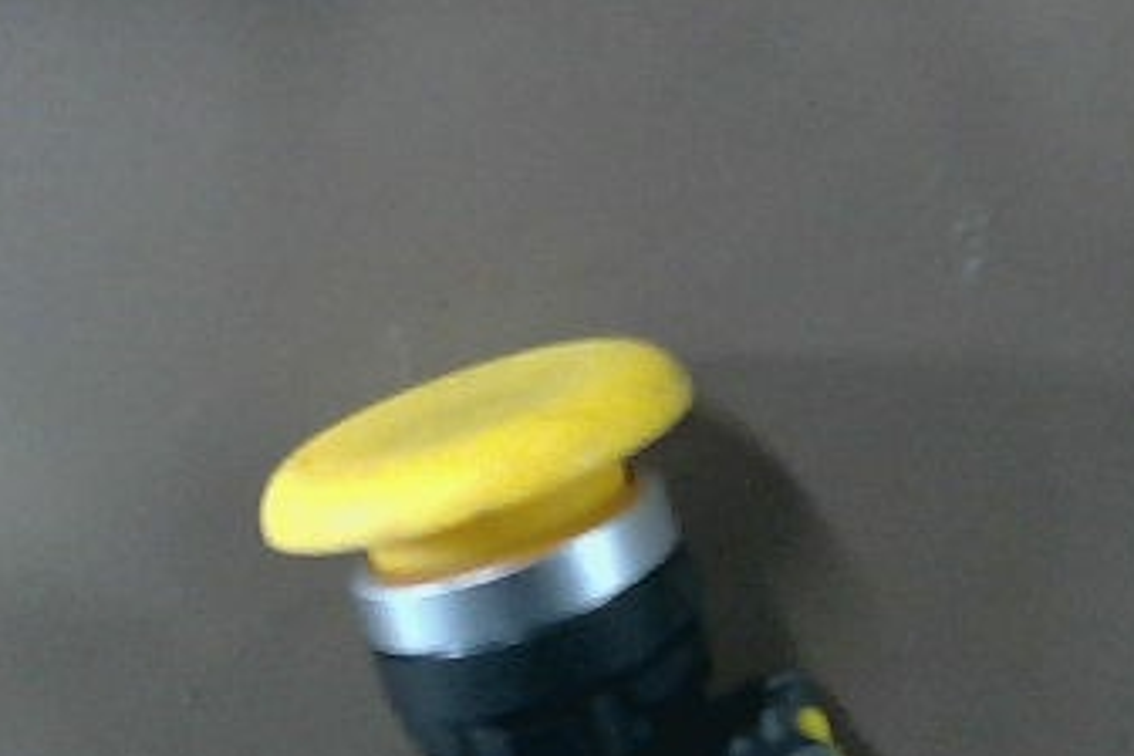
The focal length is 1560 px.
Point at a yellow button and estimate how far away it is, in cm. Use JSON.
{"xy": [474, 470], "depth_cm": 13.1}
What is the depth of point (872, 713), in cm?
15.9
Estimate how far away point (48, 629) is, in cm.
15.7
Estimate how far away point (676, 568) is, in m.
0.139
